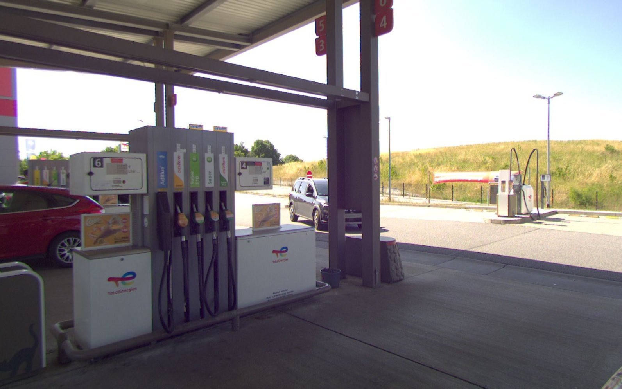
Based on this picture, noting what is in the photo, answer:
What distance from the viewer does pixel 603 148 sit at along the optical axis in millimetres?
44294

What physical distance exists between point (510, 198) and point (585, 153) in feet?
122

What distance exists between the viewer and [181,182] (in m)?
3.85

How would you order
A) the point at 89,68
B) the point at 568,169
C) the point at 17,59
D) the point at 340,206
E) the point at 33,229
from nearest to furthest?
1. the point at 17,59
2. the point at 89,68
3. the point at 340,206
4. the point at 33,229
5. the point at 568,169

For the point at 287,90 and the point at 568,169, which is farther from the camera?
the point at 568,169

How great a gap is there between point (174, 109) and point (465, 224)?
31.9 feet

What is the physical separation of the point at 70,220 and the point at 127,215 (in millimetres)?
4171

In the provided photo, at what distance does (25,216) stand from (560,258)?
9.77 metres

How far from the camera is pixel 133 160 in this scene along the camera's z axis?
11.5ft

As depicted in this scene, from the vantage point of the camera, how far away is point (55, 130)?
885cm

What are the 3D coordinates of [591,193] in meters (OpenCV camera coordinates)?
(22.67, -0.12, 31.18)

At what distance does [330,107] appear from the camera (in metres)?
6.03

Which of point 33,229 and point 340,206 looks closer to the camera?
point 340,206

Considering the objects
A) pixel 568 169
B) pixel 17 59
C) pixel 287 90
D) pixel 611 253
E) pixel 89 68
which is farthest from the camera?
pixel 568 169

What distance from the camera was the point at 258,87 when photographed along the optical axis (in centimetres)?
506

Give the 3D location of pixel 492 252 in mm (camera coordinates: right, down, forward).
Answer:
(3780, 1157, 8094)

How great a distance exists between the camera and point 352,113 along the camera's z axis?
607cm

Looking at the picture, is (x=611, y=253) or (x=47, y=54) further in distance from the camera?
(x=611, y=253)

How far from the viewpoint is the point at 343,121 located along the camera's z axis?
6.11 metres

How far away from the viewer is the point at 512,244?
9.22 metres

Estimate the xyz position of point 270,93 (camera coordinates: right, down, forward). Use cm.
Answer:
(-54, -130, 516)

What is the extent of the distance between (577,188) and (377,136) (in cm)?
3362

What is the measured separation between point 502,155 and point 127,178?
173ft
